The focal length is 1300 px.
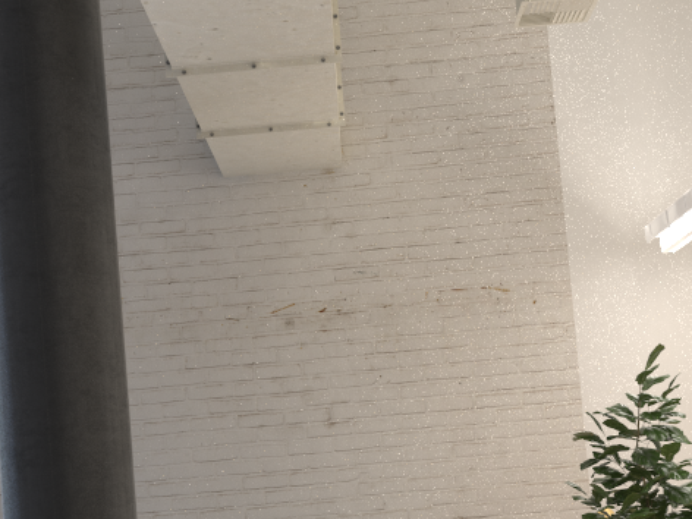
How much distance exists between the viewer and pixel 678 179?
6.52 metres

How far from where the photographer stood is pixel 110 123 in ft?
21.7

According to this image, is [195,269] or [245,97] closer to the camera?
[245,97]

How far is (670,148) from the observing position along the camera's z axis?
6546mm

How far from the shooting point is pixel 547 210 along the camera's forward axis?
6.51 m

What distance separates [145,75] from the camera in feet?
21.8

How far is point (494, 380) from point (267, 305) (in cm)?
118

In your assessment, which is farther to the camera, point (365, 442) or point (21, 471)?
point (365, 442)

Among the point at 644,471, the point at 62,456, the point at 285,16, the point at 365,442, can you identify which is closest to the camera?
the point at 644,471

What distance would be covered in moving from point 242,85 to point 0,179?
1.02 meters

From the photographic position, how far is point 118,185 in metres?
6.55

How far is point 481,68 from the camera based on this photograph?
663 centimetres

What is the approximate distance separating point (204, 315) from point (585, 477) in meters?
2.03

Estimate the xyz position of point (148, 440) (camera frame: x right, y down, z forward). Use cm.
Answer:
(-97, 89, 634)

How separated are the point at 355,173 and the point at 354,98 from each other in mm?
378

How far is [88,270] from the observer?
5.11m

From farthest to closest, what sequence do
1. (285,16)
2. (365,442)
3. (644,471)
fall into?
(365,442)
(285,16)
(644,471)

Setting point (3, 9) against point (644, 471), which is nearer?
point (644, 471)

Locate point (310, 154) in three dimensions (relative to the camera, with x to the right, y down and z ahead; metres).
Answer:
(-0.17, -0.49, 6.23)

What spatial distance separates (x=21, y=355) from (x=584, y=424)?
2.80m

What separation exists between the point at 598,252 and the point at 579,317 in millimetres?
333

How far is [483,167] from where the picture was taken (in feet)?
21.5

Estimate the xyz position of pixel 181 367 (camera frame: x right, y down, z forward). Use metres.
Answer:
(-0.82, 0.53, 6.40)
